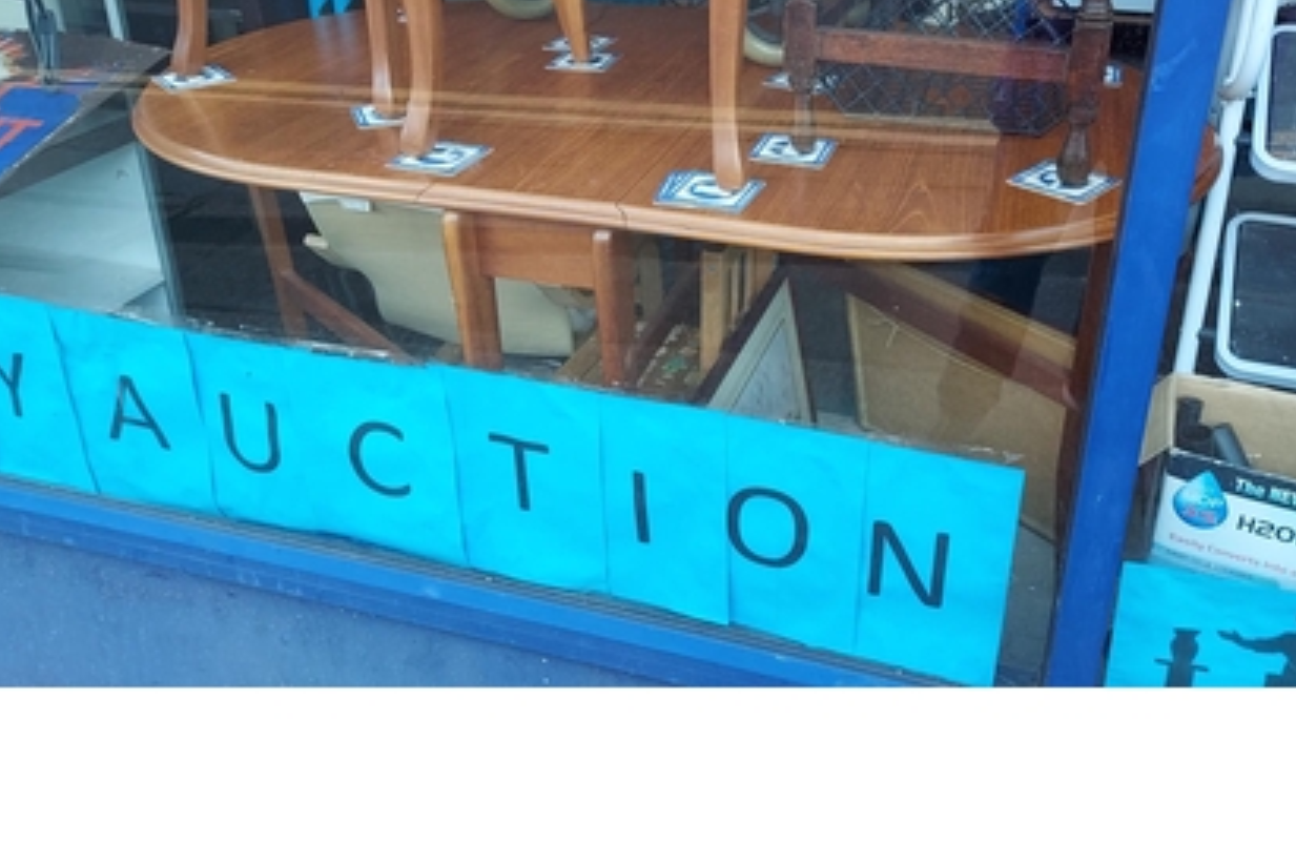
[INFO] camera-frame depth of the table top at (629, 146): 185.2 cm
